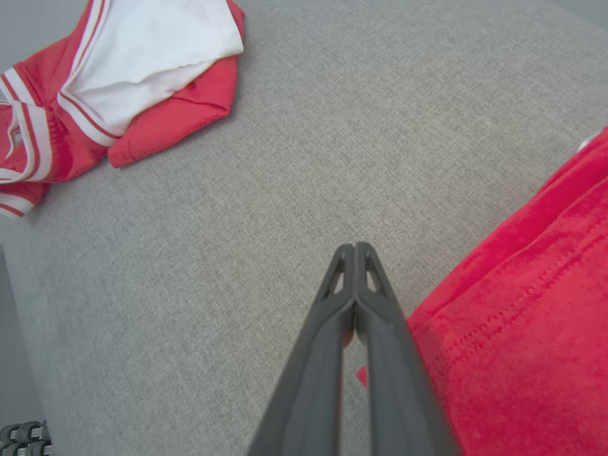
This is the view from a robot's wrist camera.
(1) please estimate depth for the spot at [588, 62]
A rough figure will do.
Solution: around 18 centimetres
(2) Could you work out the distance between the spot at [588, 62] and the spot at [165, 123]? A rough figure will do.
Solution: around 30 centimetres
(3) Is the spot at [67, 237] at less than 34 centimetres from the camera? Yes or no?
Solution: yes
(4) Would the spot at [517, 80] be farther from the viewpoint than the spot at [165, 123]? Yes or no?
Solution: no
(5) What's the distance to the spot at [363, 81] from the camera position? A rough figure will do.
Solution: around 22 centimetres
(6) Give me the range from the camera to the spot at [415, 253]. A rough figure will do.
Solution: around 16 centimetres
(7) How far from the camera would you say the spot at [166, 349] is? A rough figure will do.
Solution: around 19 centimetres
